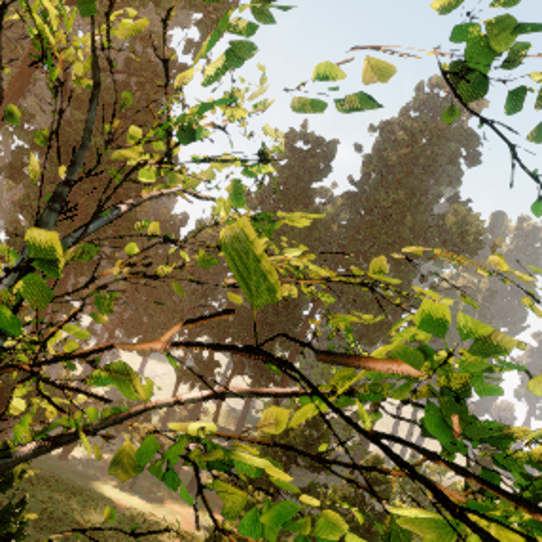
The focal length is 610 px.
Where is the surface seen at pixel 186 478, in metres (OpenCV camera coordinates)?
(-8.14, 19.83, 54.95)

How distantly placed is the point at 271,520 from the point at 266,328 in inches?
1965

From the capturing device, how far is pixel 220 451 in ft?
13.8

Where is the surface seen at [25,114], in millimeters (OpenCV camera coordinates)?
(-16880, -10414, 40910)

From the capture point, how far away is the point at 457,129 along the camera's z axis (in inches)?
3043

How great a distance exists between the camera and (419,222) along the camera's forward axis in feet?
216

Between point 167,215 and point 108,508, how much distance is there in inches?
1958

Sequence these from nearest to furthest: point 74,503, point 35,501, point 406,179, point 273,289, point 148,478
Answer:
point 273,289, point 35,501, point 74,503, point 148,478, point 406,179

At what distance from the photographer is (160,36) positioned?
44.8 m

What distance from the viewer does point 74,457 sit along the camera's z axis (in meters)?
52.2

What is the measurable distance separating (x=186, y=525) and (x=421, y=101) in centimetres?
5963

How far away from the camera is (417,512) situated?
332 centimetres

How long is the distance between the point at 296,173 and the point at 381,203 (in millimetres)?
8661

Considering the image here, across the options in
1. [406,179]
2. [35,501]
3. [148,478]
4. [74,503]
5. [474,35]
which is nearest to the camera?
[474,35]

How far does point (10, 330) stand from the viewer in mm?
4155

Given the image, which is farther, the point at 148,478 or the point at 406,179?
the point at 406,179

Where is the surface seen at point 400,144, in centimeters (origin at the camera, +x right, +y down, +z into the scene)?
(1266, -1228, 6571)

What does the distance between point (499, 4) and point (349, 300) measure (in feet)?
187

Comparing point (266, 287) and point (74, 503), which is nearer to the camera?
point (266, 287)

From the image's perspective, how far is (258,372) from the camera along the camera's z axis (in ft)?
186

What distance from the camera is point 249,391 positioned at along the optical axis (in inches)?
231

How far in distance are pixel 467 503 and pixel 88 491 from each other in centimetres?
3352
